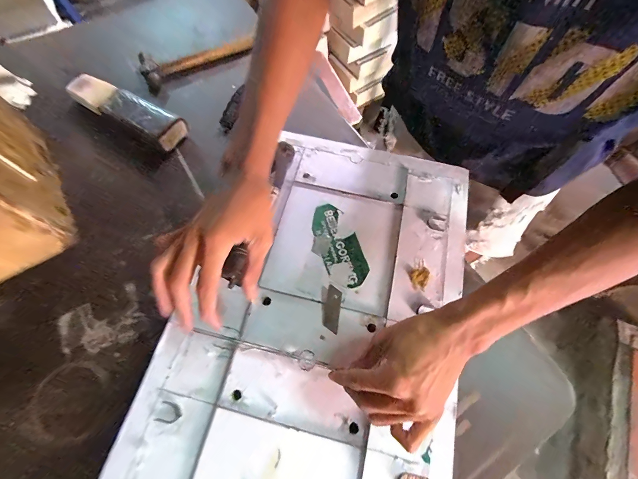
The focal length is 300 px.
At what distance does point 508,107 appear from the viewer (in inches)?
10.72

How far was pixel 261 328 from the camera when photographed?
1.152ft

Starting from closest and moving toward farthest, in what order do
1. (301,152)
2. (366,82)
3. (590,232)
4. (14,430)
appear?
(590,232) → (14,430) → (301,152) → (366,82)

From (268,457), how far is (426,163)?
422 mm

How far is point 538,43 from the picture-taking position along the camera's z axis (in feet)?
0.667

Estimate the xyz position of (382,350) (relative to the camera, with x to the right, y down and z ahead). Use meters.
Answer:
(0.061, 0.106, 0.284)

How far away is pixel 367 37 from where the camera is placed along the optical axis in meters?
1.117

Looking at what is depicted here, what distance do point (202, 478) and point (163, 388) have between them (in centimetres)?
9.6

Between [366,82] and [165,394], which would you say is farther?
[366,82]

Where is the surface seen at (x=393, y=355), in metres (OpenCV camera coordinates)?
(0.067, 0.104, 0.267)

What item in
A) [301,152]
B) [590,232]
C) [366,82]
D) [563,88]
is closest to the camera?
[563,88]

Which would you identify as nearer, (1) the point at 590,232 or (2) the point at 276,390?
(1) the point at 590,232

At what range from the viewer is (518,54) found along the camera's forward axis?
0.712 feet

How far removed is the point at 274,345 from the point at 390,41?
1.310 m

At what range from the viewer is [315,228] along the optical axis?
1.316 ft

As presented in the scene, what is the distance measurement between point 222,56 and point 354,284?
498mm

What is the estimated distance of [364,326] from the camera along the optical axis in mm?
353

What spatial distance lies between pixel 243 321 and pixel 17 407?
0.240 meters

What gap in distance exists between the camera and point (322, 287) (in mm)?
370

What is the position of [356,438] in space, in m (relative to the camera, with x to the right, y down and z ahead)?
(0.039, 0.206, 0.308)

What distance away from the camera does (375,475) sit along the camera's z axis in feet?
0.969

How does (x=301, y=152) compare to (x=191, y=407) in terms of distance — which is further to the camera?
(x=301, y=152)

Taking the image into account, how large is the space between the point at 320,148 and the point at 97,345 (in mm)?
390
